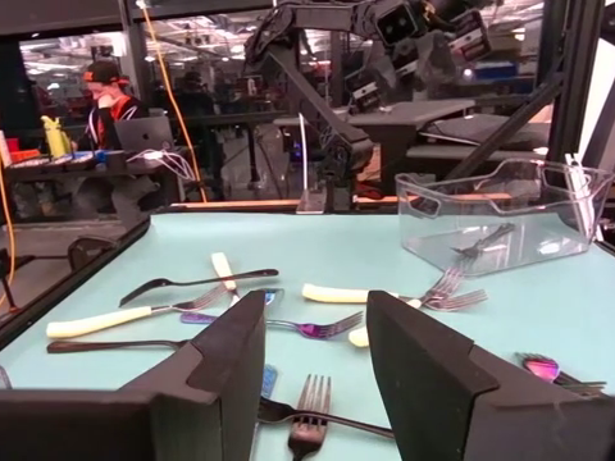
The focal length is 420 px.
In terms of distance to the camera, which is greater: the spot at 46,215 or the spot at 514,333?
The spot at 46,215.
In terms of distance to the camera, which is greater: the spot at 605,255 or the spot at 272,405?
The spot at 605,255.
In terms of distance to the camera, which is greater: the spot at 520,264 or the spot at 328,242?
The spot at 328,242.
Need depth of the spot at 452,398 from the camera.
65 millimeters.
